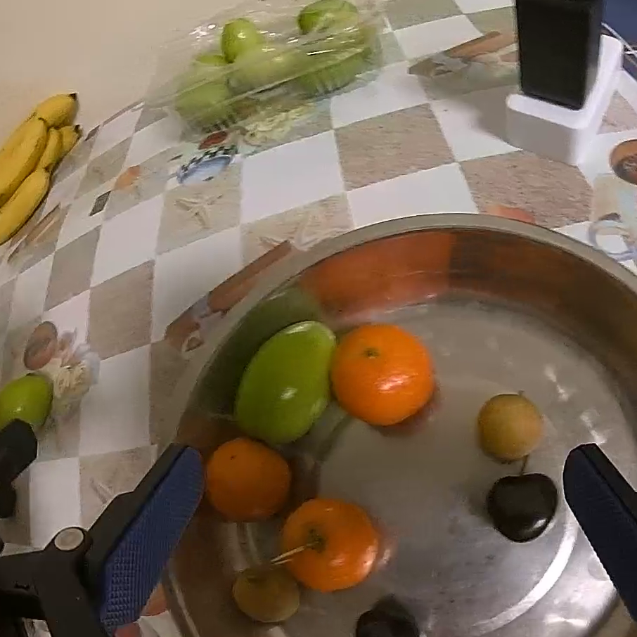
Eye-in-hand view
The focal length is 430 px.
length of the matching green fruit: 5.5 centimetres
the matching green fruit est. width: 3.7 centimetres
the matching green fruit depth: 16.6 centimetres
